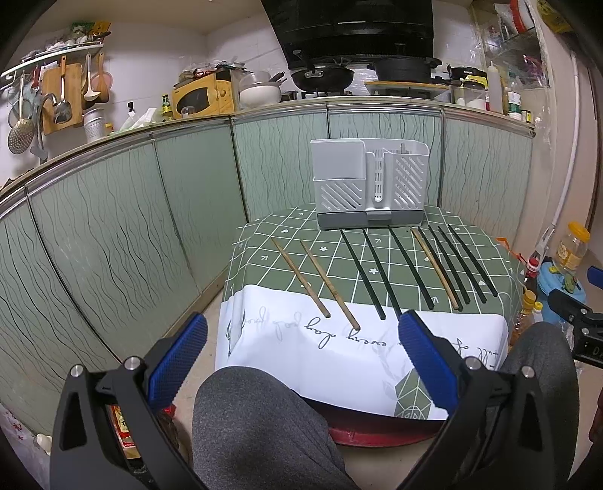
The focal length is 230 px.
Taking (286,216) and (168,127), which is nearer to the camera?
(286,216)

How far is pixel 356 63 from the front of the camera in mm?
1038

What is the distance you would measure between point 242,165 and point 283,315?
0.921 metres

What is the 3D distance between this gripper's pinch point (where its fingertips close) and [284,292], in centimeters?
20.9

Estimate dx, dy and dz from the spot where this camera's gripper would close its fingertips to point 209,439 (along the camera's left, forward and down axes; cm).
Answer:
(8.1, 0.9, 13.0)

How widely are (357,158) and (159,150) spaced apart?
0.628 meters

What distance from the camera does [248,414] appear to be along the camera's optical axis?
6.53 inches

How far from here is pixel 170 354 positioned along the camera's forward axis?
0.071 m

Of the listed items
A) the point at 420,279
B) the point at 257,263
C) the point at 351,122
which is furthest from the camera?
the point at 351,122

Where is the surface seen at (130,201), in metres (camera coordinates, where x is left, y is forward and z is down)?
(0.512, 0.544, -0.147)

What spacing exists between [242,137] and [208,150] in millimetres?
190

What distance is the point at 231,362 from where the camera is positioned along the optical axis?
11.11 inches

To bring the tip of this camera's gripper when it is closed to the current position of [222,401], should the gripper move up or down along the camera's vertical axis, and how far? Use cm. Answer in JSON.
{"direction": "down", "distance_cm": 10.7}

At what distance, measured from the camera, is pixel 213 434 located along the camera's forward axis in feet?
0.475

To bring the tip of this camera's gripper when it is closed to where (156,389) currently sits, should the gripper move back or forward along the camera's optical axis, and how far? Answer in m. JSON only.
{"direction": "back", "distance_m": 0.075}

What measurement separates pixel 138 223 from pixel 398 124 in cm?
96.0

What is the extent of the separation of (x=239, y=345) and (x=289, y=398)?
0.377 feet

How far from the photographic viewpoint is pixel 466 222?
1.562ft

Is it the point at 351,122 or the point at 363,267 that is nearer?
the point at 363,267

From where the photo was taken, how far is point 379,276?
346 millimetres

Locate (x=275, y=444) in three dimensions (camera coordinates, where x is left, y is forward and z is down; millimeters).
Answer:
(23, 147, 166)

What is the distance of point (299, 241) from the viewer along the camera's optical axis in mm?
461

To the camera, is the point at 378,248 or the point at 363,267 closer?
the point at 363,267

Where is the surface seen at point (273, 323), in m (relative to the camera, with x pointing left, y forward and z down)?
(0.037, 0.287, 0.094)

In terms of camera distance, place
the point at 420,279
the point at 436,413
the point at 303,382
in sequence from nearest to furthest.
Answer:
the point at 436,413 < the point at 303,382 < the point at 420,279

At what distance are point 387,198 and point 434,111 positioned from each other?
0.544 meters

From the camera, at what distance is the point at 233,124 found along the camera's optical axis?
93.0 cm
